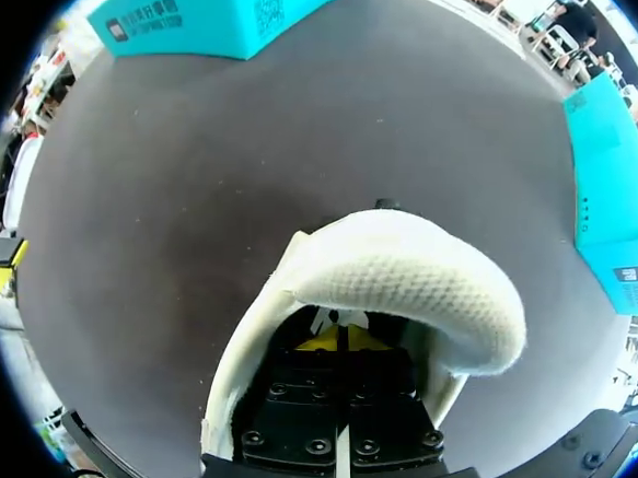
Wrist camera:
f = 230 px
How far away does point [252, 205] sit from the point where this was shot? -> About 5.8 in.
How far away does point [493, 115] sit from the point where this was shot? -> About 6.3 in.
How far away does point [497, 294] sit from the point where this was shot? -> About 1.5 in.
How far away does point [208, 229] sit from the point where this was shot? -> About 5.7 in.
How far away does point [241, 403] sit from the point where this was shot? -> About 2.5 in.
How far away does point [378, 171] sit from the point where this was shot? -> About 5.9 in.
